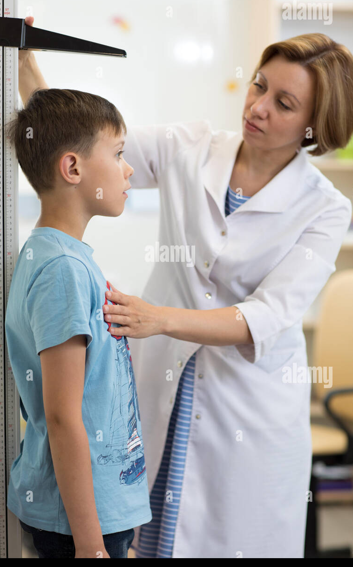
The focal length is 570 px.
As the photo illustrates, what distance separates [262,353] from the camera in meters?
1.08

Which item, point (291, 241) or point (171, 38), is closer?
point (291, 241)

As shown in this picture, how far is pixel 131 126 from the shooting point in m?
1.21

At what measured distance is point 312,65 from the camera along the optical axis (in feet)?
3.52

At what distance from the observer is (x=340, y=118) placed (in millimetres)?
1104

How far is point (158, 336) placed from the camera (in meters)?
1.21

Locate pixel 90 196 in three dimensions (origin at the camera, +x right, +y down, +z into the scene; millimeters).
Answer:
(-133, -135, 879)

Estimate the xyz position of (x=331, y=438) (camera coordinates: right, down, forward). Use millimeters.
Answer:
(563, 562, 2082)

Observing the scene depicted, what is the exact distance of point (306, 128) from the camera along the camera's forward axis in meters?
1.13

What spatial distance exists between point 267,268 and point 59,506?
1.94ft

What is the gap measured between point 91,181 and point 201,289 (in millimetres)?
373

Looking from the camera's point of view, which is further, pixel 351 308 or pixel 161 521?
pixel 351 308

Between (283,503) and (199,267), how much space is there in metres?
0.52

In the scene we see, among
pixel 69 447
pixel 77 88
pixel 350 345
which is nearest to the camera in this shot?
pixel 69 447

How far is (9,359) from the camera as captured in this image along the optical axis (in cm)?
97

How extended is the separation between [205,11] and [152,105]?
0.56 metres

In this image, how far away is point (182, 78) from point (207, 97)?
0.12 m

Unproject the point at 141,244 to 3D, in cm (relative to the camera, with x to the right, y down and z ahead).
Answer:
(-13, -14, 208)

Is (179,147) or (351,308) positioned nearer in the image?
(179,147)

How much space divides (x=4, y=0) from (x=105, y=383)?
647 mm

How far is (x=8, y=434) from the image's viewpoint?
980mm

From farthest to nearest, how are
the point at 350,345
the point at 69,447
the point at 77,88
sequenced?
the point at 350,345
the point at 77,88
the point at 69,447

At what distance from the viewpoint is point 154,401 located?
1196mm
